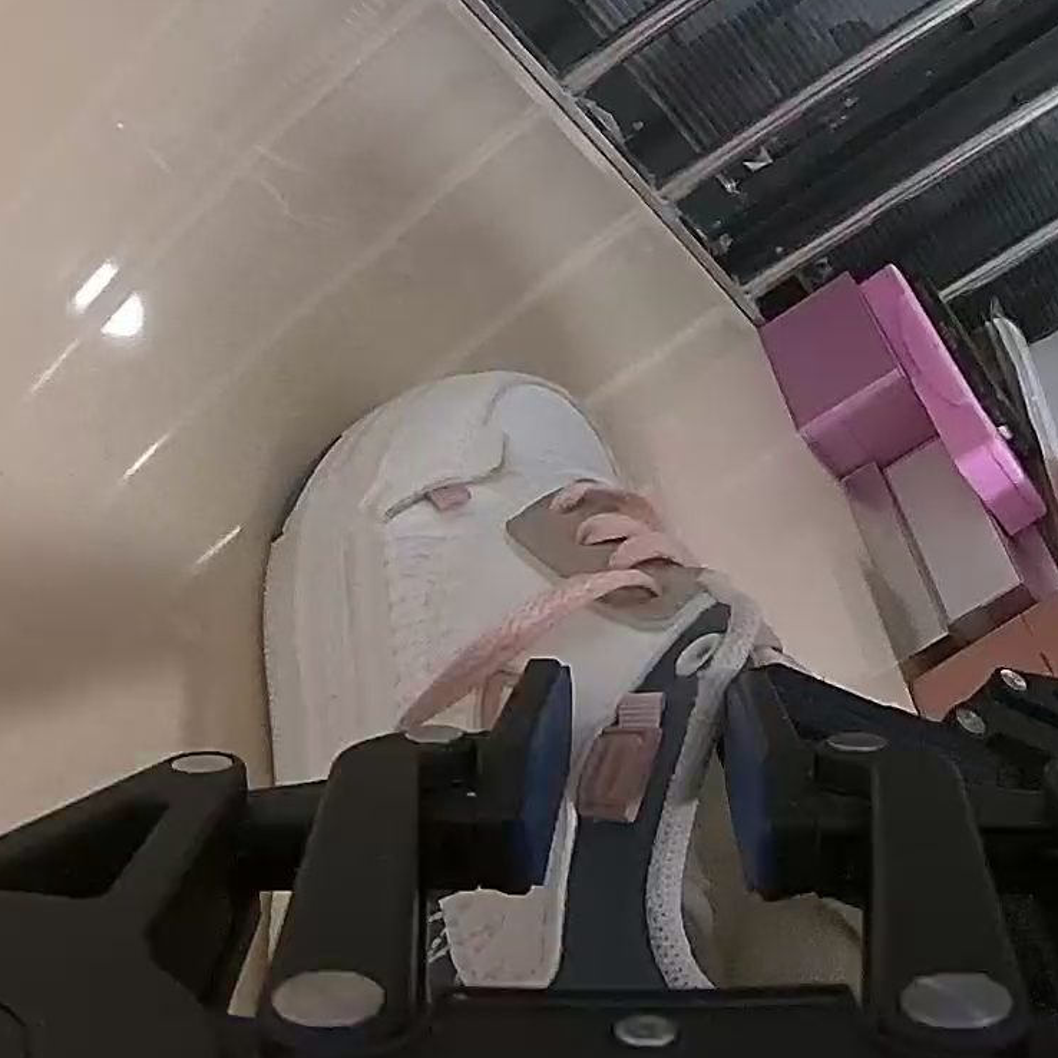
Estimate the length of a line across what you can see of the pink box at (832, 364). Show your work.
True size ≈ 15.7 cm
Endpoints: (800, 303), (885, 464)
Size in the image = √((885 − 800)² + (464 − 303)²) = 182 px
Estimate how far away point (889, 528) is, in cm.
82.2
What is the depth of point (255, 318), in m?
0.294
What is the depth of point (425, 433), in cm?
23.1
